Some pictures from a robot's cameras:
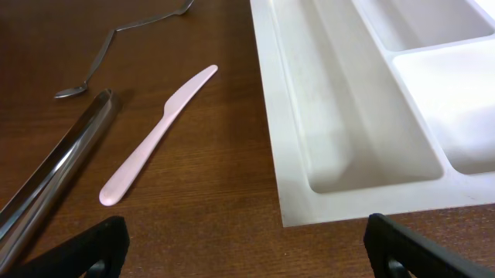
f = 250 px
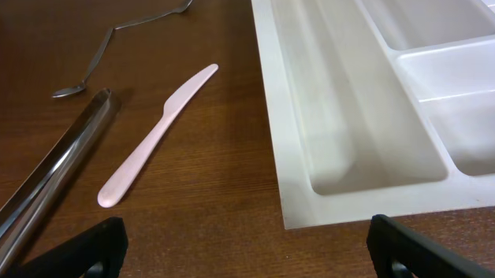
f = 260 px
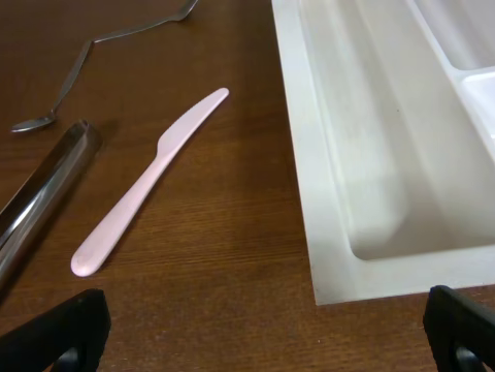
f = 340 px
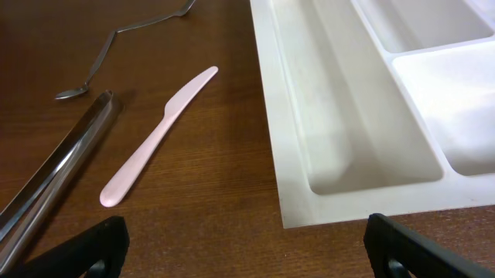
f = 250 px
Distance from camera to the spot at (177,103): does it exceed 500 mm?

nope

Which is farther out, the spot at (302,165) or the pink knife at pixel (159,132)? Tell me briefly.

The pink knife at pixel (159,132) is further.

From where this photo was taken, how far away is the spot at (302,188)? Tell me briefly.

Estimated at 153 mm.

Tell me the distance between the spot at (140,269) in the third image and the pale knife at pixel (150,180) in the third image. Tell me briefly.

65 mm

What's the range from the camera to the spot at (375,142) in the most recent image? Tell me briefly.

Approximately 201 mm.

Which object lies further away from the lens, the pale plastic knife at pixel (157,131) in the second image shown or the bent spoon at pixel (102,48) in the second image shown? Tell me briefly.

The bent spoon sits farther back.

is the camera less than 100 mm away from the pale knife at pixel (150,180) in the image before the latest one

nope

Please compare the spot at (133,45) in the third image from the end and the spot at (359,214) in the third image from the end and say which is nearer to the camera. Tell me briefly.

The nearer one is the spot at (359,214) in the third image from the end.

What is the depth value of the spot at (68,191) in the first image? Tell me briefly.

It's 228 mm away.

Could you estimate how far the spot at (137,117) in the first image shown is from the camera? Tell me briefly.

About 260 mm.

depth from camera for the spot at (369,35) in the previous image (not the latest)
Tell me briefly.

Roughly 279 mm.

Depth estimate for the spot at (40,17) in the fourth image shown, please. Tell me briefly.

That's 417 mm.

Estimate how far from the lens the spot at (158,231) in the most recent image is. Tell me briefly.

196 mm from the camera.

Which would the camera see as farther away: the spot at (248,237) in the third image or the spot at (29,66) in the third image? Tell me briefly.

That's the spot at (29,66) in the third image.

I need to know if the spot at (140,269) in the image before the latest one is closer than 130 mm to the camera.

nope

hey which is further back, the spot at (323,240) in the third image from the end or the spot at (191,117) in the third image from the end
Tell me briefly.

The spot at (191,117) in the third image from the end, it's more distant.

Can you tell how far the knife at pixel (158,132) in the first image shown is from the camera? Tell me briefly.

241 mm from the camera.

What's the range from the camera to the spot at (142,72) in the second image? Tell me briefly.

298 mm or so.

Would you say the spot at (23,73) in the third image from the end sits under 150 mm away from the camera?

nope

